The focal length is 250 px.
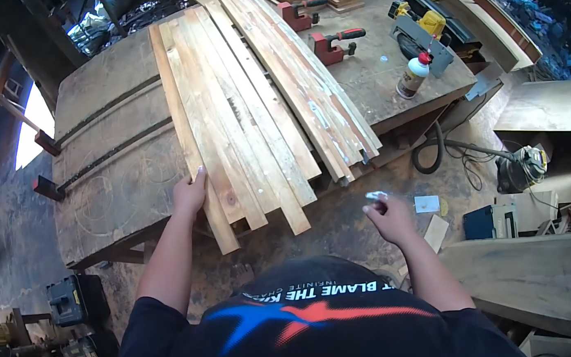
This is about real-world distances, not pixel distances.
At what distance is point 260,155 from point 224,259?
97.6 centimetres

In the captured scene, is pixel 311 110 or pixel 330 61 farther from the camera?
pixel 330 61

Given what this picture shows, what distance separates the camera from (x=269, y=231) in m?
1.439

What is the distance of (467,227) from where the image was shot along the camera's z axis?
58.52 inches

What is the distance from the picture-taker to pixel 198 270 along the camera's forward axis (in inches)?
56.46

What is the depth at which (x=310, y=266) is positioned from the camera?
38.7 cm

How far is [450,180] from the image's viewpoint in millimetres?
1643

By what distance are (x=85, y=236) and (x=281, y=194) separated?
66.2 centimetres

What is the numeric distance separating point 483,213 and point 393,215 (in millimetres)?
1371

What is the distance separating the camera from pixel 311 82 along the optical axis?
2.225ft

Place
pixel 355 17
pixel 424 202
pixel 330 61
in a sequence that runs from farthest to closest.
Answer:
1. pixel 424 202
2. pixel 355 17
3. pixel 330 61

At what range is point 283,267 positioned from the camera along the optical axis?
402 millimetres

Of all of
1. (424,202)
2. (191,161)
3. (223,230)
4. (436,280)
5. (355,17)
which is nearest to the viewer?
(436,280)

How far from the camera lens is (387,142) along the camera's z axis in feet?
4.576

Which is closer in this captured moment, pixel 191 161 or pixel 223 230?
pixel 223 230

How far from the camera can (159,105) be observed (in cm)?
76.9

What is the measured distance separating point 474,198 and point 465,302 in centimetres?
169.2

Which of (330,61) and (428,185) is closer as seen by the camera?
(330,61)

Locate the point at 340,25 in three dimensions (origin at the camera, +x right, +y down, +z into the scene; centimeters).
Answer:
(23.5, -63.9, 89.9)

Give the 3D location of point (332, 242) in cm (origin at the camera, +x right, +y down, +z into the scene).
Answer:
(28.5, 37.9, 147.0)

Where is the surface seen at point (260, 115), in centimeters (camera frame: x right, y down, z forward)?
(-6.6, -17.2, 66.7)

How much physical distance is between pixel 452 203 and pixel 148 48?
2.092 m

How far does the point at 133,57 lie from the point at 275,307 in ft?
3.702
